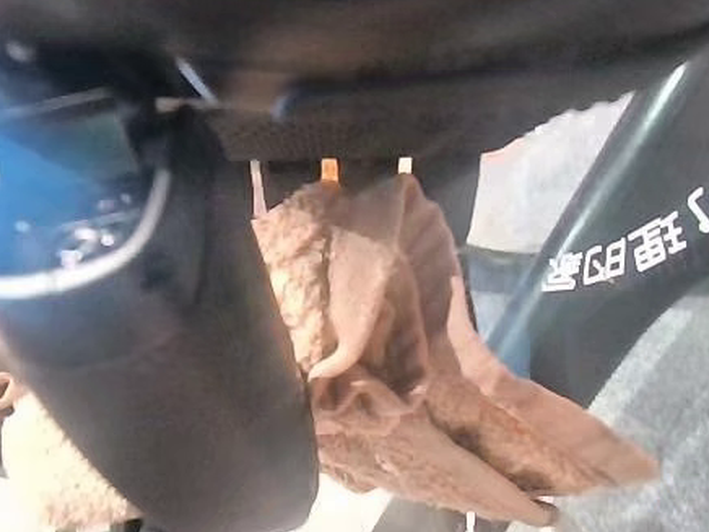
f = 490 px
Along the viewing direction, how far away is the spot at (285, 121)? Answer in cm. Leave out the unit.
6.1
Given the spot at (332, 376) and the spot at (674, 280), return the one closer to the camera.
spot at (332, 376)
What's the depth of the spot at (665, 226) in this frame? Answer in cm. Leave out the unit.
27.1
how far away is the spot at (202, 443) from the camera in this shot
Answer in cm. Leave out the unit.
6.2
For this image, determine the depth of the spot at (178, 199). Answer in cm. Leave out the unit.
4.8
